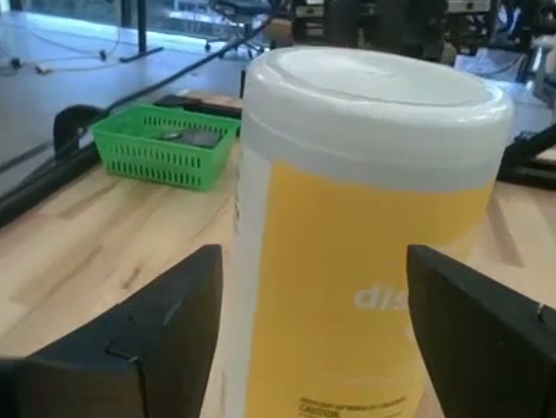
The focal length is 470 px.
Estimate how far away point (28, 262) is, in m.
0.393
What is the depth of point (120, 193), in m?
0.517
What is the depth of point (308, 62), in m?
0.177
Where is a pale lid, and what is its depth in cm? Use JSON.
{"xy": [370, 106], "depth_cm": 14.5}
